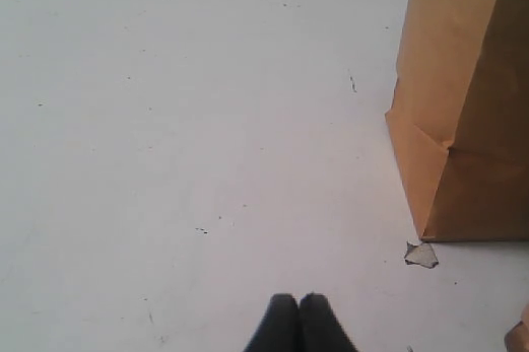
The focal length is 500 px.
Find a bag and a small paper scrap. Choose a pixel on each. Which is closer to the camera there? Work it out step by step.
Bag: pixel (506, 110), depth ~ 25.4 cm
Small paper scrap: pixel (421, 256), depth ~ 31.3 cm
Depths: 25.4 < 31.3
Closer to the camera: bag
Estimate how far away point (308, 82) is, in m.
0.47
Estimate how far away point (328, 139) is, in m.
0.41
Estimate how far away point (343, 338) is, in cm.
9.3
